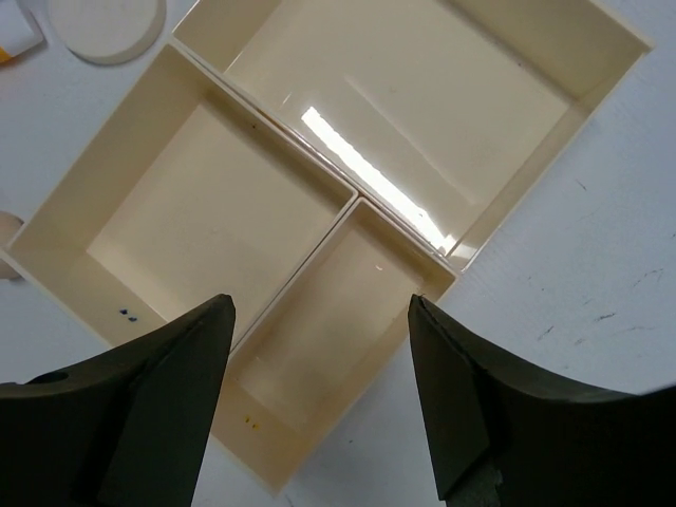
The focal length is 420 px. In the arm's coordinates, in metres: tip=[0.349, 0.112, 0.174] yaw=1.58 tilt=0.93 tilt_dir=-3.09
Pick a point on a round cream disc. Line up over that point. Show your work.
Round cream disc: at (109, 32)
Going straight down, the gripper lands at: (341, 291)
Offset right in the picture ≈ -0.178 m
Offset up in the picture ≈ 0.194 m
Picture right, in the arm's axes = (cos(yaw), sin(yaw)) = (cos(1.58), sin(1.58)) = (-0.009, 1.000)
Picture up, in the arm's axes = (-sin(yaw), cos(yaw)) = (-1.000, -0.009)
Move = offset right * picture right + offset up * picture up = -0.178 * (-0.009, 1.000) + 0.194 * (-1.000, -0.009) = (-0.192, -0.180) m
Goal = tip + move = (0.349, 0.112) + (-0.192, -0.180) = (0.157, -0.068) m
Length of the move = sqrt((-0.192)^2 + (-0.180)^2) = 0.263 m
Lined up before the move (within 0.02 m)? 0.263 >= 0.02, so no
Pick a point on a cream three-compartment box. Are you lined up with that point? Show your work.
Cream three-compartment box: at (313, 158)
Going straight down, the gripper lands at: (341, 291)
Offset right in the picture ≈ -0.014 m
Offset up in the picture ≈ 0.078 m
Picture right, in the arm's axes = (cos(yaw), sin(yaw)) = (cos(1.58), sin(1.58)) = (-0.009, 1.000)
Picture up, in the arm's axes = (-sin(yaw), cos(yaw)) = (-1.000, -0.009)
Move = offset right * picture right + offset up * picture up = -0.014 * (-0.009, 1.000) + 0.078 * (-1.000, -0.009) = (-0.078, -0.015) m
Goal = tip + move = (0.349, 0.112) + (-0.078, -0.015) = (0.271, 0.097) m
Length of the move = sqrt((-0.078)^2 + (-0.015)^2) = 0.079 m
Lined up (within 0.02 m)? 0.079 >= 0.02, so no
